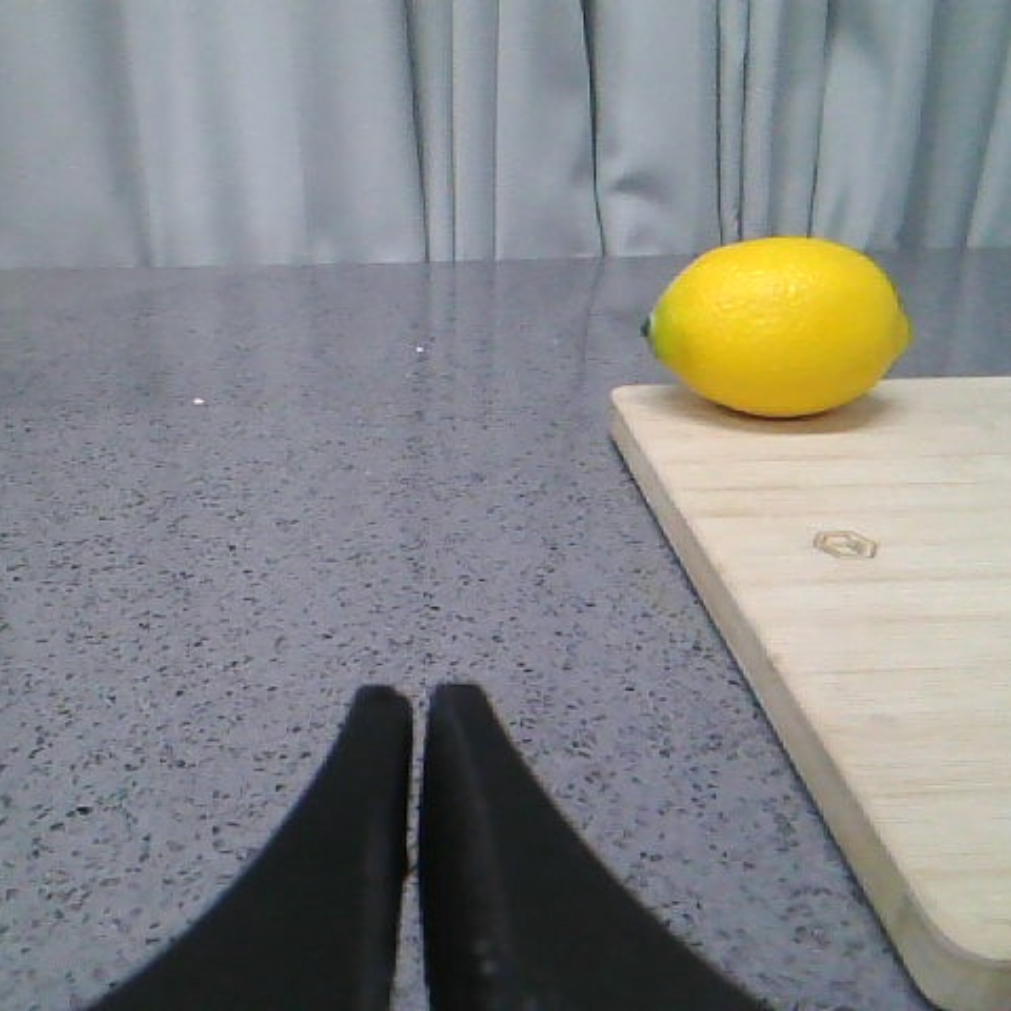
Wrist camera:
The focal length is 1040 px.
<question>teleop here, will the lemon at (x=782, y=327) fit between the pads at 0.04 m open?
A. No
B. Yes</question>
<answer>A</answer>
